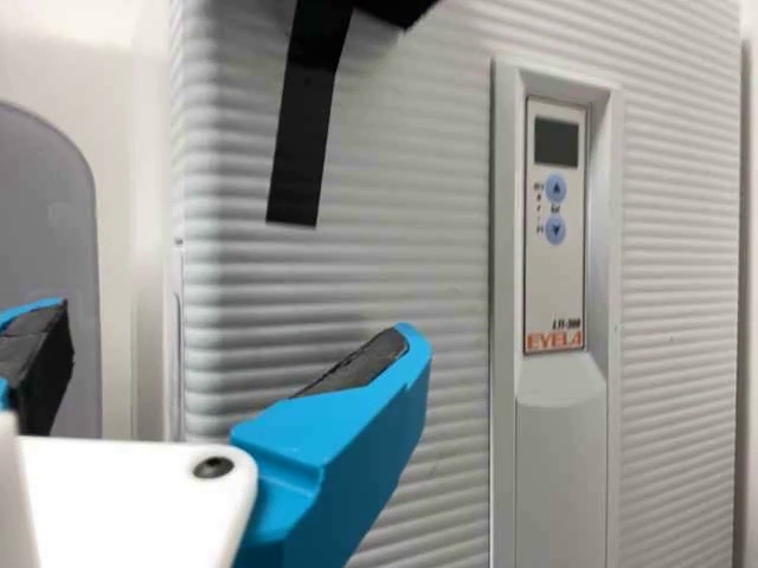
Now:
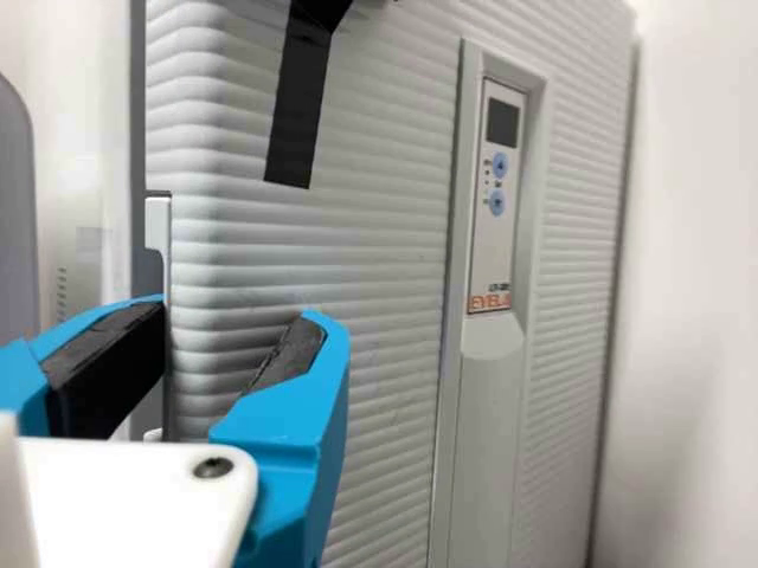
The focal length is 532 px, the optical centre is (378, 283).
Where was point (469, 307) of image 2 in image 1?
[525, 346]
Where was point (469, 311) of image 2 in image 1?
[525, 352]
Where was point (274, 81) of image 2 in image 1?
[273, 126]
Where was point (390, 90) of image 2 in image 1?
[406, 122]
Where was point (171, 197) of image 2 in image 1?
[182, 244]
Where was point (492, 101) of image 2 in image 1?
[539, 120]
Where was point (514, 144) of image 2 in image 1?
[575, 164]
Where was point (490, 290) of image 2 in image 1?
[554, 327]
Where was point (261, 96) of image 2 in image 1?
[260, 142]
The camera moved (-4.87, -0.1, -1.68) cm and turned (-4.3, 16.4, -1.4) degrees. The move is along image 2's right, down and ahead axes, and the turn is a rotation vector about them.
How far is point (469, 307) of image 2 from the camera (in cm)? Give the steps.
Match in image 1: (525, 346)
Lens distortion: small
With the camera's turn undone = (525, 346) rotated by (4.3, -16.4, 1.4) degrees = (368, 306)
Parallax in x = 368 - 469 = -101 px
Pixels from centre = 368 - 378 = -10 px
Depth = (focal length · move right - pixels from centre · move ahead) / parallax = (532 · (-4.87) - (-10) · (-1.68)) / (-101) = (-2590.84 - 16.8) / (-101) = -2607.64 / (-101) = 25.8 cm
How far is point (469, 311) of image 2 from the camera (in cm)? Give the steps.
Match in image 1: (525, 352)
Lens distortion: small
With the camera's turn undone = (525, 352) rotated by (4.3, -16.4, 1.4) degrees = (367, 311)
Parallax in x = 367 - 469 = -102 px
Pixels from centre = 367 - 378 = -11 px
Depth = (focal length · move right - pixels from centre · move ahead) / parallax = (532 · (-4.87) - (-11) · (-1.68)) / (-102) = (-2590.84 - 18.48) / (-102) = -2609.32 / (-102) = 25.6 cm
